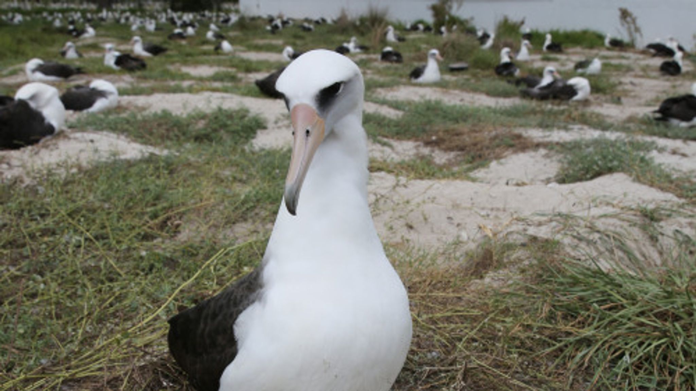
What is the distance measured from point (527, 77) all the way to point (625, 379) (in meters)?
9.58

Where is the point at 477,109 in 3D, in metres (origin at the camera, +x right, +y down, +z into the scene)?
(1.68, -1.13, 7.60)

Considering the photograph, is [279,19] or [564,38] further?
[279,19]

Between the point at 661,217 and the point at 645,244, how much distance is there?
34 cm

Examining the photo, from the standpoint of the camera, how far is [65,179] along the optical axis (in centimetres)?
413

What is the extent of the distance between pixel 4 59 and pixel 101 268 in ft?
40.4

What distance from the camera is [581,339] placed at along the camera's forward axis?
2555mm

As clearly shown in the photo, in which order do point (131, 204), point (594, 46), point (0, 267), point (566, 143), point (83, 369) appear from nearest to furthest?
point (83, 369), point (0, 267), point (131, 204), point (566, 143), point (594, 46)

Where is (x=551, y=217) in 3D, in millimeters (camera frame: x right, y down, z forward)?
(1255, 137, 3600)

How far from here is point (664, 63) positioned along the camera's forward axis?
1356 cm

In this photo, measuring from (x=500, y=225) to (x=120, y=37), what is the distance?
20.4 m

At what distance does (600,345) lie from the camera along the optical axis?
8.11ft

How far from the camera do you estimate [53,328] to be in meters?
2.67

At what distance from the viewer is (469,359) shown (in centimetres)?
248

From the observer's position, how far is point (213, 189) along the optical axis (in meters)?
4.12

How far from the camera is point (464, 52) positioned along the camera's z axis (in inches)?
596

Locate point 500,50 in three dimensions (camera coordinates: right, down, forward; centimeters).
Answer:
(432, -412, 1656)

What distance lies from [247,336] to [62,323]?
1505 millimetres

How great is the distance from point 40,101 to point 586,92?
8.09m

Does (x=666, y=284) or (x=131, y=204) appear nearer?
(x=666, y=284)

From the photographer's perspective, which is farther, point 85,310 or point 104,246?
point 104,246

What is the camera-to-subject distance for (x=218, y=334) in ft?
5.81

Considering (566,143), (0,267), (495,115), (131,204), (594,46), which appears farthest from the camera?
(594,46)
